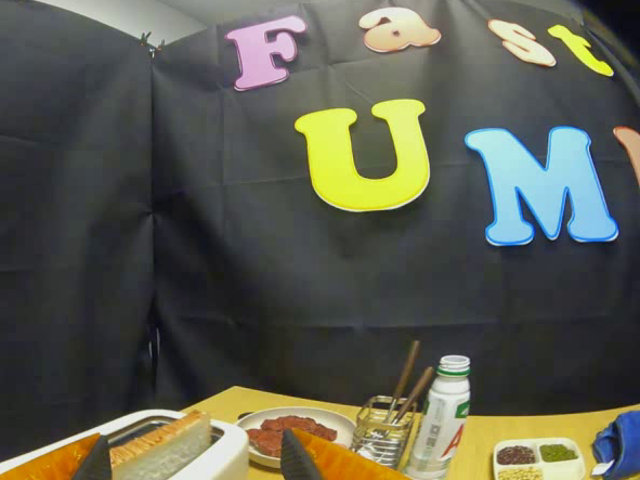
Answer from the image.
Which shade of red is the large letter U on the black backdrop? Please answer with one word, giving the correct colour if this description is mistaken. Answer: Yellow
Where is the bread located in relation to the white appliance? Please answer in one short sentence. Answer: The bread is in the slot of the white appliance.
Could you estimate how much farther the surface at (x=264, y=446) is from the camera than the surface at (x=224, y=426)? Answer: 18.5 cm
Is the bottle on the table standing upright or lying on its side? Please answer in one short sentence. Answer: The bottle is standing upright.
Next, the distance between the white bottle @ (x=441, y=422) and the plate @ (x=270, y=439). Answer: 27.6 cm
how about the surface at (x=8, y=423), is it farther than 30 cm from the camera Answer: yep
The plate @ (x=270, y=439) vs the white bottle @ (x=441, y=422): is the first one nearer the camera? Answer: nope
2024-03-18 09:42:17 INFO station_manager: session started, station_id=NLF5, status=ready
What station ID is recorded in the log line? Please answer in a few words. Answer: Station ID NLF5
